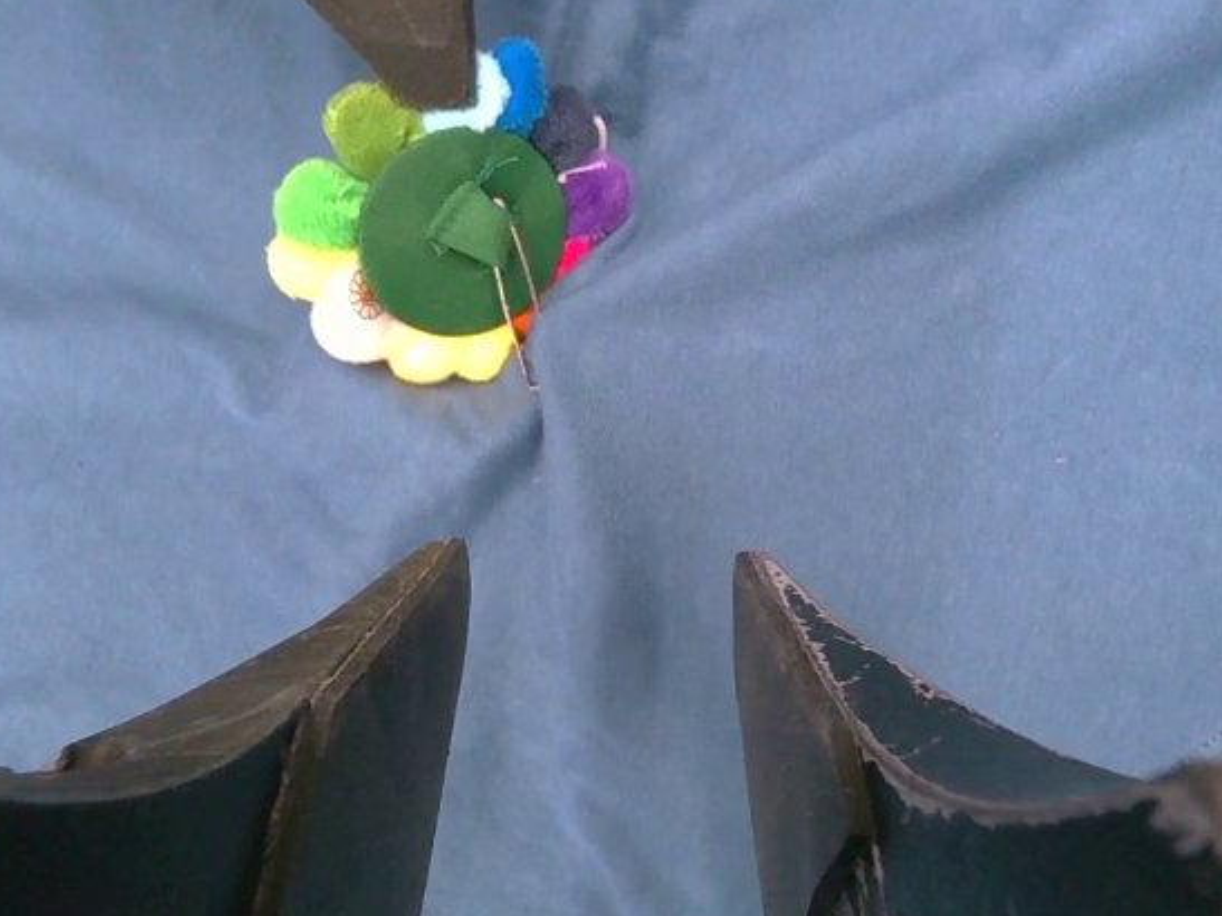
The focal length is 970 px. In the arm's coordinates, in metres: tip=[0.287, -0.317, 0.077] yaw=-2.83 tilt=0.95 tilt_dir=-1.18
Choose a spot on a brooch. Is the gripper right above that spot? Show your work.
Brooch: pixel (436, 237)
Where the gripper would land: (637, 551)
Gap right in the picture ~ -0.035 m
Gap up in the picture ~ 0.058 m
Picture right, in the arm's axes = (cos(yaw), sin(yaw)) = (cos(-2.83), sin(-2.83)) = (-0.952, -0.307)
Picture up, in the arm's axes = (-sin(yaw), cos(yaw)) = (0.307, -0.952)
Move = gap right * picture right + gap up * picture up = -0.035 * (-0.952, -0.307) + 0.058 * (0.307, -0.952) = (0.051, -0.044) m
Target = tip + move = (0.287, -0.317) + (0.051, -0.044) = (0.338, -0.361) m
Distance to move = sqrt(0.051**2 + (-0.044)**2) = 0.067 m
Lined up (within 0.02 m)? 0.067 >= 0.02, so no
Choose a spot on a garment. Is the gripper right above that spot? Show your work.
Garment: pixel (1073, 204)
Where the gripper would land: (637, 551)
Gap right in the picture ~ 0.093 m
Gap up in the picture ~ 0.075 m
Picture right, in the arm's axes = (cos(yaw), sin(yaw)) = (cos(-2.83), sin(-2.83)) = (-0.952, -0.307)
Picture up, in the arm's axes = (-sin(yaw), cos(yaw)) = (0.307, -0.952)
Move = gap right * picture right + gap up * picture up = 0.093 * (-0.952, -0.307) + 0.075 * (0.307, -0.952) = (-0.066, -0.100) m
Target = tip + move = (0.287, -0.317) + (-0.066, -0.100) = (0.221, -0.417) m
Distance to move = sqrt((-0.066)**2 + (-0.100)**2) = 0.120 m
Lined up (within 0.02 m)? 0.120 >= 0.02, so no
